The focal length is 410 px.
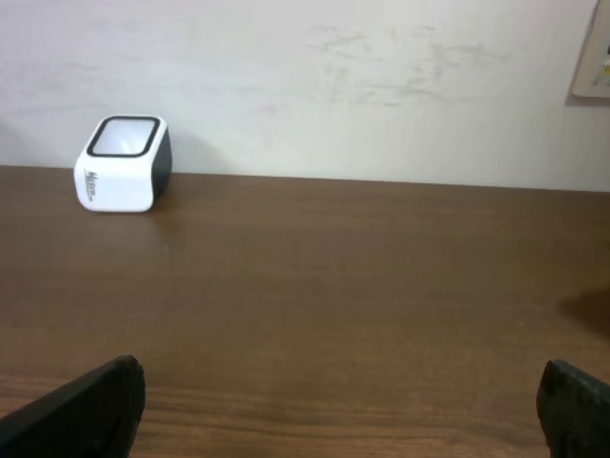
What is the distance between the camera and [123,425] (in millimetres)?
91

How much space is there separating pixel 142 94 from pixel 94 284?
0.30 meters

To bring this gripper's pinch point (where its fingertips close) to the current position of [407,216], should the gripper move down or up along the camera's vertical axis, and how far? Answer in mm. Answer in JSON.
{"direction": "up", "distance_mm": 50}

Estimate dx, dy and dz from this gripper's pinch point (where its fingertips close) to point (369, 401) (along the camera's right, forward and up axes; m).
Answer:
(0.038, 0.193, -0.087)

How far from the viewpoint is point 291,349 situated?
0.33 metres

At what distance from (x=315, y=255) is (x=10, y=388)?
27.3cm

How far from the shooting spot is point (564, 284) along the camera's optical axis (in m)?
0.40

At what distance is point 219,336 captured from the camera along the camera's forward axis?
345 mm

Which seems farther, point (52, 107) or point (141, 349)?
point (52, 107)

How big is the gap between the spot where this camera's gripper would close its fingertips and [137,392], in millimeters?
46

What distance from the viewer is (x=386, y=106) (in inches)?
22.43

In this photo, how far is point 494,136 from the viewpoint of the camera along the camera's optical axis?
0.58 m

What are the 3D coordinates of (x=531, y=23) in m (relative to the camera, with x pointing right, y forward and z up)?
(0.291, 0.502, 0.264)

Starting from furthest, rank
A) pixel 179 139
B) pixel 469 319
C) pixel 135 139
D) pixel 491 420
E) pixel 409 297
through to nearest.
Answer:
pixel 179 139 → pixel 135 139 → pixel 409 297 → pixel 469 319 → pixel 491 420

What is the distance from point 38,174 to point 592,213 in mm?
795

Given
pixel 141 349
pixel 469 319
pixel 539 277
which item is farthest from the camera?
pixel 539 277

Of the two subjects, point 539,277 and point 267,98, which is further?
point 267,98

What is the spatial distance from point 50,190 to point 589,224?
28.45 inches

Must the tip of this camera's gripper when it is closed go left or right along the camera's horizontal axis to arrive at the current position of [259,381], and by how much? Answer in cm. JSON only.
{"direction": "left", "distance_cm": 4.0}

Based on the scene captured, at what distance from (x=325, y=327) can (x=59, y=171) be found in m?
0.51

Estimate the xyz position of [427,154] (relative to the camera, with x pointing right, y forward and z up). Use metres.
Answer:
(0.183, 0.599, 0.110)

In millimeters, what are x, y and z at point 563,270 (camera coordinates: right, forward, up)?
(281, 424, -45)

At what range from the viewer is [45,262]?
437 millimetres

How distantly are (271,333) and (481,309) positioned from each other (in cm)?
19.2

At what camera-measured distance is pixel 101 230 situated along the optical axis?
49.3cm

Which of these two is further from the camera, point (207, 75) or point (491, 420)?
point (207, 75)

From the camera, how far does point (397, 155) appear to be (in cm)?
60.5
